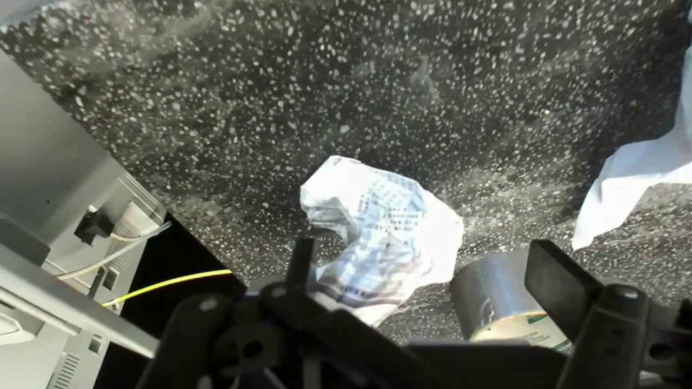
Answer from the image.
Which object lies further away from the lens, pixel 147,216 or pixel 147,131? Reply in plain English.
Of pixel 147,216 and pixel 147,131, the one with the larger depth is pixel 147,216.
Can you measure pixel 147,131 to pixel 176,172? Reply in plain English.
The straight-line distance between pixel 147,131 and pixel 176,172 is 0.028 m.
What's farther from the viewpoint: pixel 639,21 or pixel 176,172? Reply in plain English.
Looking at pixel 639,21 and pixel 176,172, the one further back is pixel 176,172.
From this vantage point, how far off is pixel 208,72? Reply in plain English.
The distance from the camera to pixel 208,72 is 0.175 m.
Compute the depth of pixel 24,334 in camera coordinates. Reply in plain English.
The depth of pixel 24,334 is 0.346 m.
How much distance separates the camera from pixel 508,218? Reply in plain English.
The z-distance from the camera to pixel 508,218 is 0.259 m.
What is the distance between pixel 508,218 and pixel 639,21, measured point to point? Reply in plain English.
Pixel 508,218 and pixel 639,21 are 0.128 m apart.
